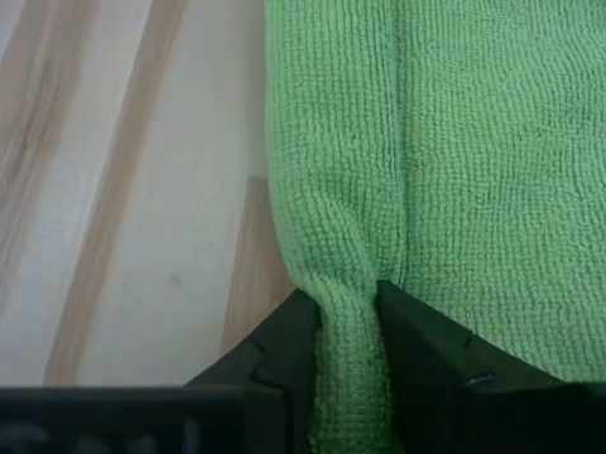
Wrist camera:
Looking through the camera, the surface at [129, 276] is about 99 mm away.
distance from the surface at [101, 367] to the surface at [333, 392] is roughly 53 mm
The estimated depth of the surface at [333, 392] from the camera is 83 mm.
